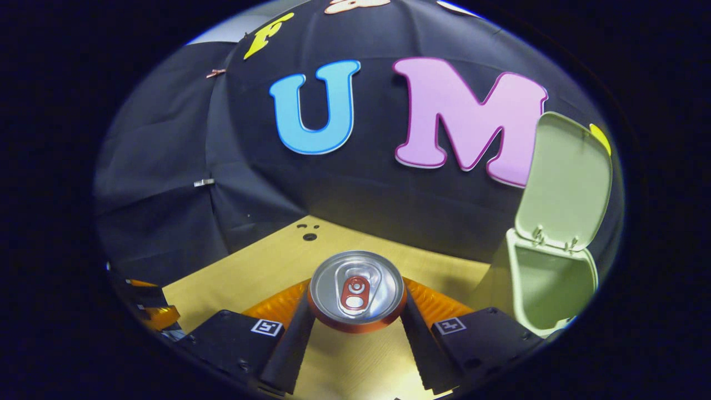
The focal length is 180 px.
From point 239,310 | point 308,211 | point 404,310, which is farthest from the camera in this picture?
point 308,211

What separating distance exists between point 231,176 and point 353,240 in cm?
60.3

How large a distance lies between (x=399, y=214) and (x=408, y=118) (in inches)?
11.32

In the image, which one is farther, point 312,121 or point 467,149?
point 312,121

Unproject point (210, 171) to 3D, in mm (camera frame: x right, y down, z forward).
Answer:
(-608, -160, 548)

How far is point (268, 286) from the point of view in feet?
1.285

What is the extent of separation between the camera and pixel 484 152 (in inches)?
10.92

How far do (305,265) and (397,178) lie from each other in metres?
0.380

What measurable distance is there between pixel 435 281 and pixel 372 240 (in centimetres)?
26.7

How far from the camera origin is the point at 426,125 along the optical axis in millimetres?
312

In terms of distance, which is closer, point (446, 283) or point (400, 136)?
point (400, 136)

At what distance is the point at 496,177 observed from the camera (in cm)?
28.6

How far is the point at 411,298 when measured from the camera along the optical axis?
103mm

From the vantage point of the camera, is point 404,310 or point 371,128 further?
point 371,128

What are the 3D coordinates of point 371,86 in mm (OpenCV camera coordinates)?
(35, -302, 317)

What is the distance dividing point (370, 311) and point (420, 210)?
39.9cm

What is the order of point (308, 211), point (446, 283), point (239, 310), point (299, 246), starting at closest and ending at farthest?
point (239, 310) < point (446, 283) < point (299, 246) < point (308, 211)

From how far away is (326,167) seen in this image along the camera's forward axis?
511mm

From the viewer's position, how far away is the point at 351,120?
1.263 feet

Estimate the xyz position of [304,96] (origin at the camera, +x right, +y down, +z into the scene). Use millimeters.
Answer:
(-142, -342, 393)

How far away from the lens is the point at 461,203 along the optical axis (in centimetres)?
36.8

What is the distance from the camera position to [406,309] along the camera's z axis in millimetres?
94

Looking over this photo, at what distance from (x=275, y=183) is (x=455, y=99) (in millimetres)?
699
